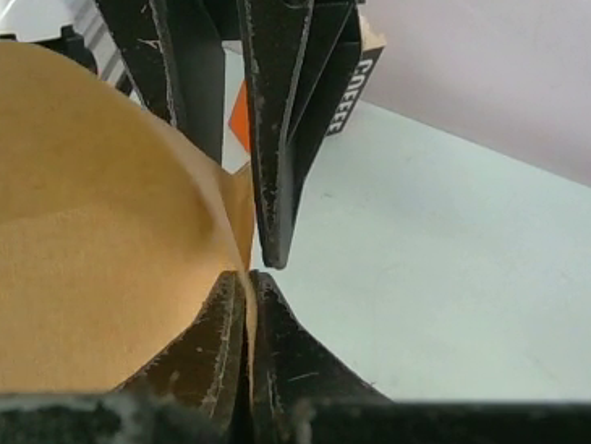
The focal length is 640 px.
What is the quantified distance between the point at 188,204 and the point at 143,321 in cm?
2.9

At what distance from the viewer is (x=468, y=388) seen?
2.002ft

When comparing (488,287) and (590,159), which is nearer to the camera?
(488,287)

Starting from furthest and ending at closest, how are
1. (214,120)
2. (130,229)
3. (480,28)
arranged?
(480,28) → (214,120) → (130,229)

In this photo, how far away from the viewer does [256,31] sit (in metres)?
0.152

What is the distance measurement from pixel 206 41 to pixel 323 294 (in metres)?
0.443

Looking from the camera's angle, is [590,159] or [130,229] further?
[590,159]

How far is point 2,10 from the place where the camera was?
1.459ft

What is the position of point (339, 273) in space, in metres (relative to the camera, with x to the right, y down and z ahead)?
(0.042, 0.051, 0.637)

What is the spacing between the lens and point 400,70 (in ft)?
2.743

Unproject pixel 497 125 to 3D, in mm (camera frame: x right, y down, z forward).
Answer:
(273, -131, 876)

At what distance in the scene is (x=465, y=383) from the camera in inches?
24.08

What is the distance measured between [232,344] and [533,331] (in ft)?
2.097

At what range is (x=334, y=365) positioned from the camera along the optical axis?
0.092 m

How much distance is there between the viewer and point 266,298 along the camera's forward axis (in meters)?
0.122

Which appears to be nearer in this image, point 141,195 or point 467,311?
point 141,195

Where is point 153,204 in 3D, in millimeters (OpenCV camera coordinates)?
(-33, -4, 143)

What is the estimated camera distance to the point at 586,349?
2.258 feet

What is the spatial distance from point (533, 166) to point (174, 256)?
78.1cm

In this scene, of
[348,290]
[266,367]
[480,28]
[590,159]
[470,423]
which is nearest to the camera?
[470,423]

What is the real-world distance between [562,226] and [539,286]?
112mm

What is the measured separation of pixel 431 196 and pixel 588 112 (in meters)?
0.261

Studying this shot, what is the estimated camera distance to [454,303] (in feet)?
2.172
